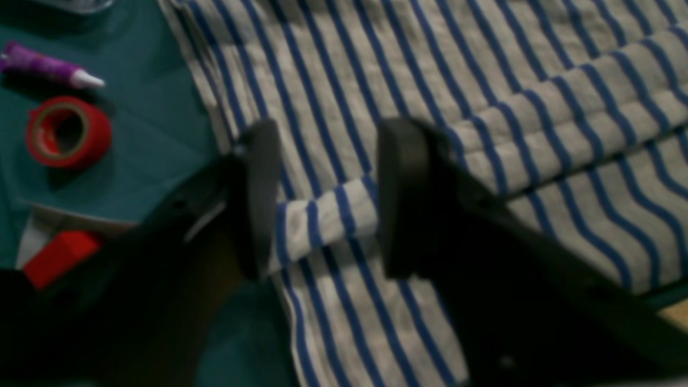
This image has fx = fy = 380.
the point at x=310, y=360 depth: 21.7 cm
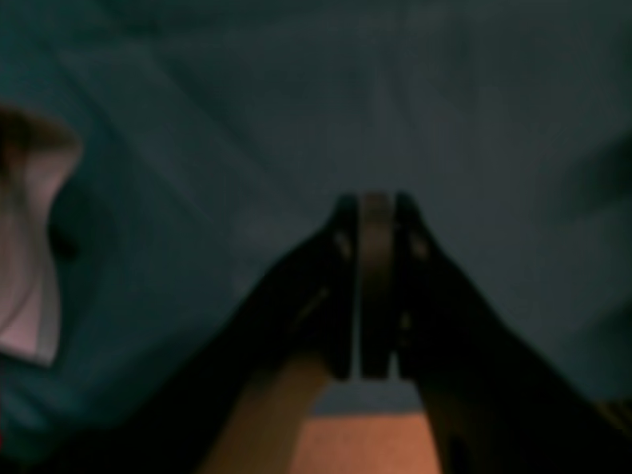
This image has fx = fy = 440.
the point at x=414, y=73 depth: 17.2 cm
